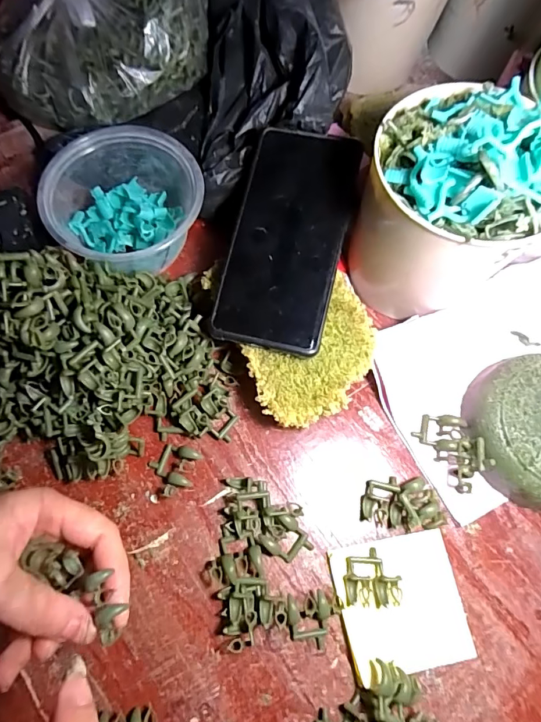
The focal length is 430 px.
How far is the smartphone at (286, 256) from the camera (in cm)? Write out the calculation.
Opposite edges: (315, 133), (260, 346)
Actual size across the view ~ 15.3 cm
Size in the image = sqrt((315 - 260)**2 + (346 - 133)**2) = 220 px
Depth = focal length * actual size / size in the image = 430 * 15.3 / 220 = 29.9 cm
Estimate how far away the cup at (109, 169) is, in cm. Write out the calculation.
Opposite edges: (36, 198), (203, 198)
Actual size across the view ~ 12.8 cm
Size in the image = 203 - 36 = 167 px
Depth = focal length * actual size / size in the image = 430 * 12.8 / 167 = 33.0 cm
